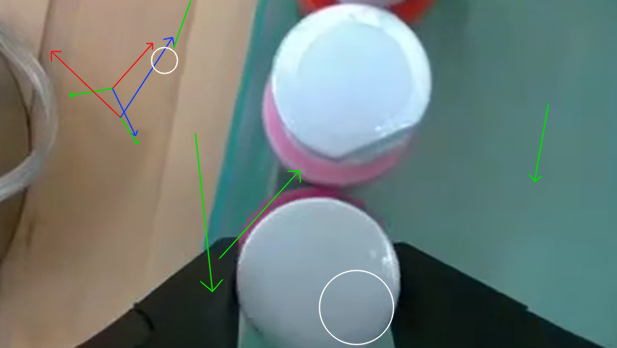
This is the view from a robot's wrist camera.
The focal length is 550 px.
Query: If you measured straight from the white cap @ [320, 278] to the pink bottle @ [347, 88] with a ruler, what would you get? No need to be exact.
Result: 3cm
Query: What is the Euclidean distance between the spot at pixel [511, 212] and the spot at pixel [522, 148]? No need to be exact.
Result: 2cm
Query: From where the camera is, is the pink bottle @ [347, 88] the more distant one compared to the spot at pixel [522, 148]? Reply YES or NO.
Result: NO
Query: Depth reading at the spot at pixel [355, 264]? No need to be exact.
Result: 9cm
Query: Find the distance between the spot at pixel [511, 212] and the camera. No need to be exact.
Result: 19cm
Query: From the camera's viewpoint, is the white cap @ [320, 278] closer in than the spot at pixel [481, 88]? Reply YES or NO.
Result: YES
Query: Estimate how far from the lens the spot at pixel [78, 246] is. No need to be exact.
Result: 19cm
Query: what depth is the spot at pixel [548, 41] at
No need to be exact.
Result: 20cm
